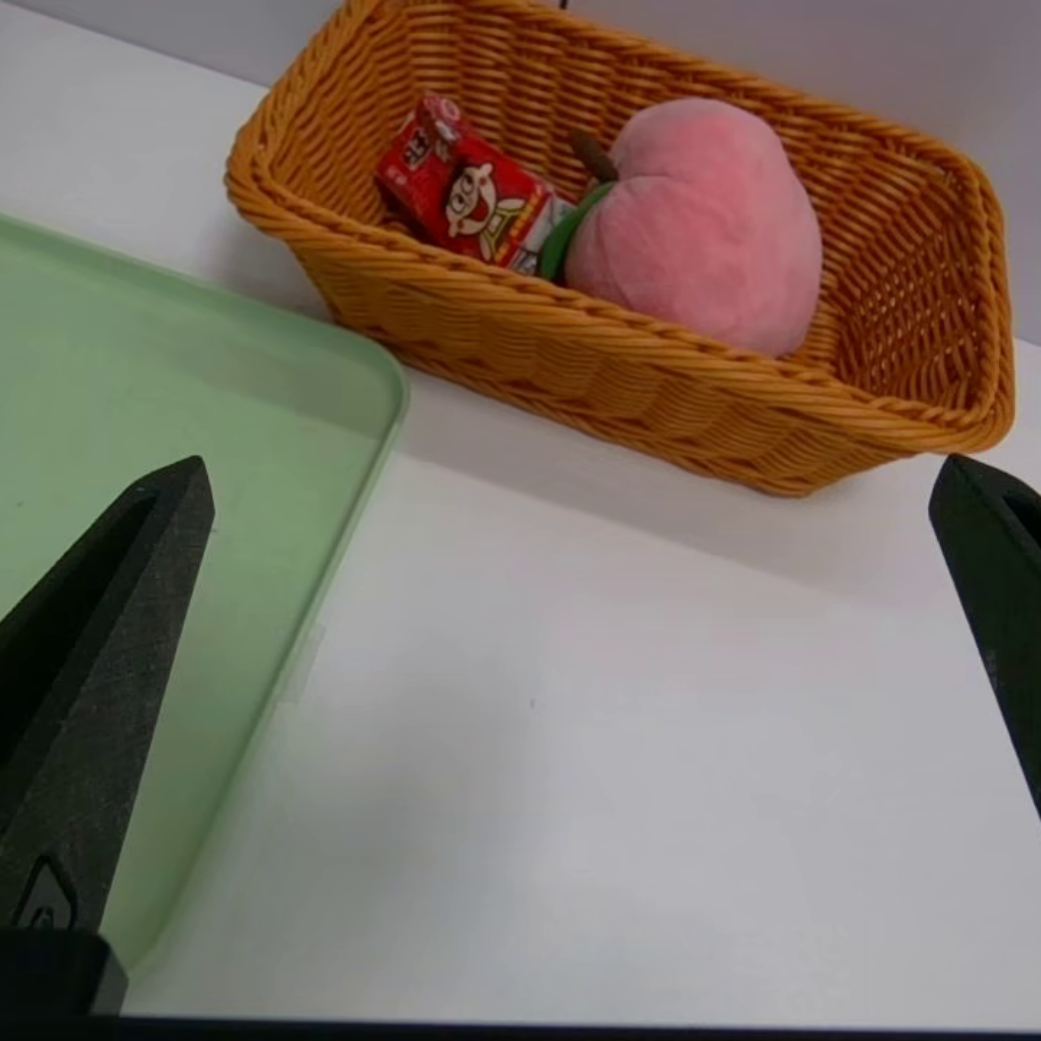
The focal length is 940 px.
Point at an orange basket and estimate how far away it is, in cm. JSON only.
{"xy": [528, 74], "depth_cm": 43.5}
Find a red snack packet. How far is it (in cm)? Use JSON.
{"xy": [483, 204], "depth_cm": 38.8}
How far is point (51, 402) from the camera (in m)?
0.357
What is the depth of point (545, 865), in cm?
29.5
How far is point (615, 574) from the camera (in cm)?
36.1
